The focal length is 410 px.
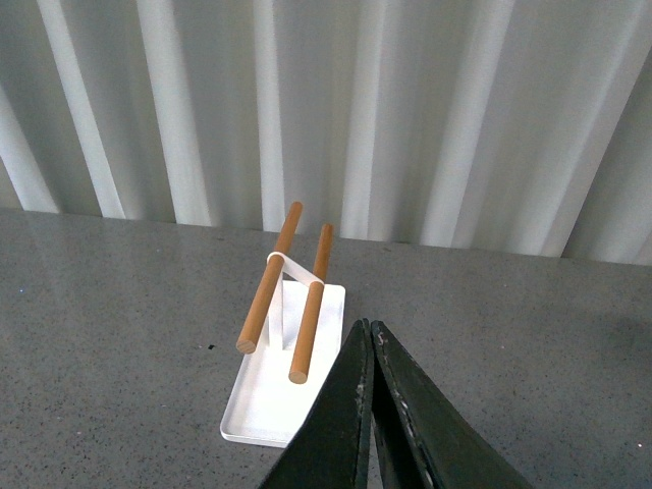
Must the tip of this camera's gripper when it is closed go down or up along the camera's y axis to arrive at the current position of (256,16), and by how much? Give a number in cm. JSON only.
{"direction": "up", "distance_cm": 32.4}

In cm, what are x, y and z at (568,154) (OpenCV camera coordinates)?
(35.8, -14.2, 59.4)

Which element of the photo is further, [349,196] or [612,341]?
[349,196]

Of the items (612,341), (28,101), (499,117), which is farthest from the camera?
(28,101)

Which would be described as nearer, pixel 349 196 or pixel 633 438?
pixel 633 438

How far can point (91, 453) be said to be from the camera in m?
0.358

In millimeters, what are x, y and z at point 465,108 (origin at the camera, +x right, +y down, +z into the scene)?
(193, -197, 562)

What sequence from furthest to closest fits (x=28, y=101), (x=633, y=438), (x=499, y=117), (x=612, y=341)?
(x=28, y=101) → (x=499, y=117) → (x=612, y=341) → (x=633, y=438)

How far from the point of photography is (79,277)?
58.0 cm

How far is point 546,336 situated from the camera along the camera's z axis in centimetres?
52.0

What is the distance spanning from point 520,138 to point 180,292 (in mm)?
545

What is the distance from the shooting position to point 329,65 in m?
0.570

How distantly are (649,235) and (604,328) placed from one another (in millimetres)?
235

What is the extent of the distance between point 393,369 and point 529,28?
0.584 metres

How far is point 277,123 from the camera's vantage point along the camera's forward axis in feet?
1.965

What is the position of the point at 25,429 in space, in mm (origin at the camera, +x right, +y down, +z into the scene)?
(-280, 167, 376)

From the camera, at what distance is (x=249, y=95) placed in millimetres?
609

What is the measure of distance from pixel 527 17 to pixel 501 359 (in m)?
0.423

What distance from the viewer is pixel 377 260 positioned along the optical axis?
25.89 inches

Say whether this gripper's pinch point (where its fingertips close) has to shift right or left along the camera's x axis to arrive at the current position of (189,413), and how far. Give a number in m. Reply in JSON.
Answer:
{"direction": "left", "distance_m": 0.142}

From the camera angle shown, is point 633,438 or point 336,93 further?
point 336,93

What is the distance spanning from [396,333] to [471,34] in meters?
0.394

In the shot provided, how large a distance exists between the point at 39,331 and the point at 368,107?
511mm

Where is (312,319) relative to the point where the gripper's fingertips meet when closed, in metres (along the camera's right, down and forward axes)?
(-0.021, 0.039, 0.258)

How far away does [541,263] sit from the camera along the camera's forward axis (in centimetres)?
67.7

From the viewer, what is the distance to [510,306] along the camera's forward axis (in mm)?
570

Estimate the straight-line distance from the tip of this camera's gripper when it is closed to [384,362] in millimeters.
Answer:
21
